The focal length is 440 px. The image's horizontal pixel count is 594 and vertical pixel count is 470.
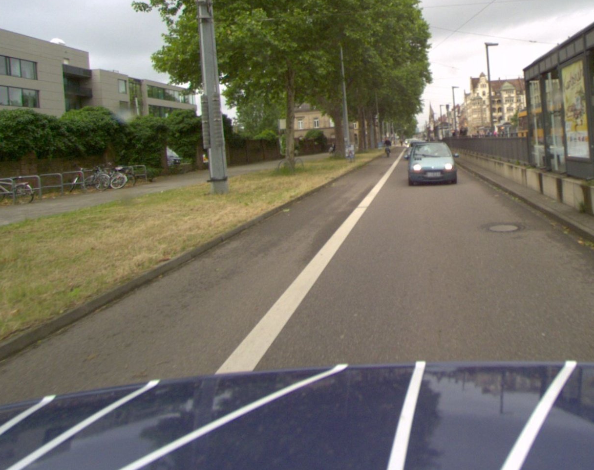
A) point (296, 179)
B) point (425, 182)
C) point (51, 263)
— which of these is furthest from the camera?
point (296, 179)

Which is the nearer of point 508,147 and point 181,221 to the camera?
point 181,221

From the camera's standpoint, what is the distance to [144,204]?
15497 millimetres

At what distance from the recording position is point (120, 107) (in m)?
84.0

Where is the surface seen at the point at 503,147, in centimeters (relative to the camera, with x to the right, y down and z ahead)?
(677, -268, 1331)

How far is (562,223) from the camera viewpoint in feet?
22.1

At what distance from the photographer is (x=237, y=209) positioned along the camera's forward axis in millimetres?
12103

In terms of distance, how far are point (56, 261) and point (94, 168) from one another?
689 inches

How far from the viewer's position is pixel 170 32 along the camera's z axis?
17.8m

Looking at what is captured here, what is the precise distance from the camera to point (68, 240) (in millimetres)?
10088

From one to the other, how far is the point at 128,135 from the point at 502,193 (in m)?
20.8

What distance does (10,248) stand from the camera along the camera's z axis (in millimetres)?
9907

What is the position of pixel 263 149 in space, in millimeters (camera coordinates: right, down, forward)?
(-2968, -8508, 46455)

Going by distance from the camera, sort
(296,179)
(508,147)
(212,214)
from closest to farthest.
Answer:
(212,214), (508,147), (296,179)

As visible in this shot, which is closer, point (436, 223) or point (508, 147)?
point (436, 223)

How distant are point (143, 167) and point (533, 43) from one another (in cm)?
1982

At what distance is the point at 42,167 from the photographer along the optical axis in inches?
850

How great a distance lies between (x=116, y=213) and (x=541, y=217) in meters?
10.9

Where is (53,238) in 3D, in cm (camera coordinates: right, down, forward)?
(-449, -8, 1061)

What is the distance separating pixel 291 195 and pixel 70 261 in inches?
264

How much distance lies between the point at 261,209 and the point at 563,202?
22.8ft

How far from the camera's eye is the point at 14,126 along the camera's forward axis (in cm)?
1978

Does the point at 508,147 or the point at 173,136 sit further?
the point at 173,136
